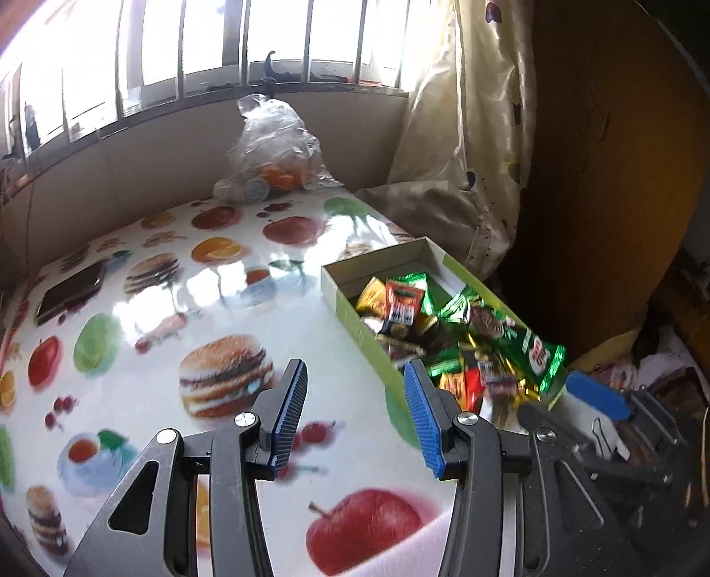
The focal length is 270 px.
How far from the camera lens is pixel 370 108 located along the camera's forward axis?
57.8 cm

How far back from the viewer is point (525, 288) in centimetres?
83.8

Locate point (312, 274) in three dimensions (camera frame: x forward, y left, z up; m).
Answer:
(0.323, 0.049, 0.029)

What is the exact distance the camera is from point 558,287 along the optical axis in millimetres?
728

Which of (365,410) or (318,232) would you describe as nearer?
(365,410)

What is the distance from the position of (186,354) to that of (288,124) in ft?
1.24

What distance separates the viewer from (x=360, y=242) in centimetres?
37.9

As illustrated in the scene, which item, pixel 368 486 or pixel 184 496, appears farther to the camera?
pixel 368 486

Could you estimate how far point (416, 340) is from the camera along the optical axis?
0.747ft

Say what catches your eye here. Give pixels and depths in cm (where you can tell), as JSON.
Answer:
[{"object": "table", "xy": [147, 400], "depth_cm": 18.5}, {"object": "snack box", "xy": [351, 314], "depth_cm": 24.1}, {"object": "barred window", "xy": [200, 49]}]

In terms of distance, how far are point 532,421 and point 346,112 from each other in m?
0.69

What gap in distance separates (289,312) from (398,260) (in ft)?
0.47

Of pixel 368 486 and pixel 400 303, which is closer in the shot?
pixel 368 486

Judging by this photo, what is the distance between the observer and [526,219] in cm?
68.6

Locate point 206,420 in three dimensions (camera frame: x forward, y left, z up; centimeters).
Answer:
(18.5, 12.1, -10.0)

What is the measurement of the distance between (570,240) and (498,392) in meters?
0.78

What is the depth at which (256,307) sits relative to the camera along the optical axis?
0.28 meters

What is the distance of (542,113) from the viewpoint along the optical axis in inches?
17.98
